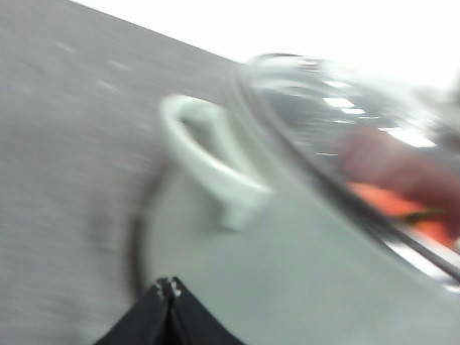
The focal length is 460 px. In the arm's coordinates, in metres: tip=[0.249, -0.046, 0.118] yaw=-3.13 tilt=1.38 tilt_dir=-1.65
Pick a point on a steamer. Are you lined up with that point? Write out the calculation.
Steamer: at (322, 292)
Where the gripper would land if lowered vertically: below the picture
Error right in the picture: about 0.069 m
Error up in the picture: about 0.035 m
Picture right, in the arm's axes = (cos(yaw), sin(yaw)) = (cos(-3.13), sin(-3.13)) = (-1.000, -0.012)
Picture up, in the arm's axes = (-sin(yaw), cos(yaw)) = (0.012, -1.000)
Move = error right * picture right + error up * picture up = 0.069 * (-1.000, -0.012) + 0.035 * (0.012, -1.000) = (-0.069, -0.036) m
New position = tip + move = (0.249, -0.046) + (-0.069, -0.036) = (0.180, -0.082) m
Distance to move = sqrt((-0.069)^2 + (-0.036)^2) = 0.078 m
Lined up (within 0.02 m)? 0.078 >= 0.02, so no
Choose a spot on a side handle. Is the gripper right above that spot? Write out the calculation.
Side handle: at (206, 154)
Where the gripper would land if lowered vertically: below the picture
Error right in the picture: about 0.011 m
Error up in the picture: about 0.071 m
Picture right, in the arm's axes = (cos(yaw), sin(yaw)) = (cos(-3.13), sin(-3.13)) = (-1.000, -0.012)
Picture up, in the arm's axes = (-sin(yaw), cos(yaw)) = (0.012, -1.000)
Move = error right * picture right + error up * picture up = 0.011 * (-1.000, -0.012) + 0.071 * (0.012, -1.000) = (-0.010, -0.071) m
New position = tip + move = (0.249, -0.046) + (-0.010, -0.071) = (0.239, -0.117) m
Distance to move = sqrt((-0.010)^2 + (-0.071)^2) = 0.072 m
Lined up (within 0.02 m)? 0.072 >= 0.02, so no
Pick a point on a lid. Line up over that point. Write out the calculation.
Lid: at (342, 120)
Where the gripper would land if lowered vertically: below the picture
Error right in the picture: about 0.138 m
Error up in the picture: about 0.227 m
Picture right, in the arm's axes = (cos(yaw), sin(yaw)) = (cos(-3.13), sin(-3.13)) = (-1.000, -0.012)
Picture up, in the arm's axes = (-sin(yaw), cos(yaw)) = (0.012, -1.000)
Move = error right * picture right + error up * picture up = 0.138 * (-1.000, -0.012) + 0.227 * (0.012, -1.000) = (-0.135, -0.229) m
New position = tip + move = (0.249, -0.046) + (-0.135, -0.229) = (0.114, -0.275) m
Distance to move = sqrt((-0.135)^2 + (-0.229)^2) = 0.266 m
Lined up to begin with (within 0.02 m)? 0.266 >= 0.02, so no
